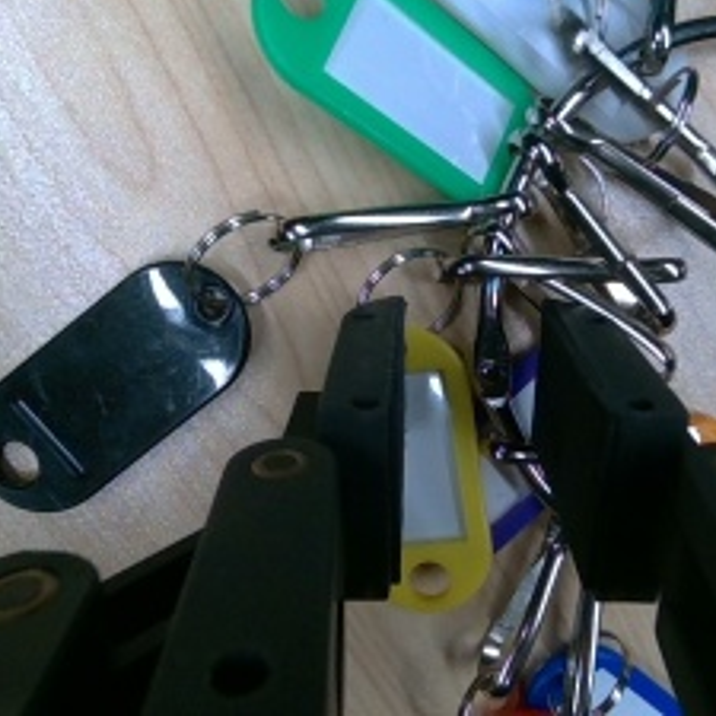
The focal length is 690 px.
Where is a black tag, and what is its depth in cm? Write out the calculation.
Location: (112, 383)
Edge pixels: (65, 330), (156, 444)
Size in pixels = √((156 - 65)² + (444 - 330)²) = 146 px
Actual size ≈ 2.2 cm
Depth = focal length × actual size / size in pixels = 690 × 2.2 / 146 = 10.4 cm
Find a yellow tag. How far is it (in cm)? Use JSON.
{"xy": [437, 478], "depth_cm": 9.5}
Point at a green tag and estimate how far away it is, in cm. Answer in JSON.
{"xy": [396, 74], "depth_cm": 10.0}
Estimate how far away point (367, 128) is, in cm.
10.1
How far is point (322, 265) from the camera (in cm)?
10.9
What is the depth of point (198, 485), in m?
0.114
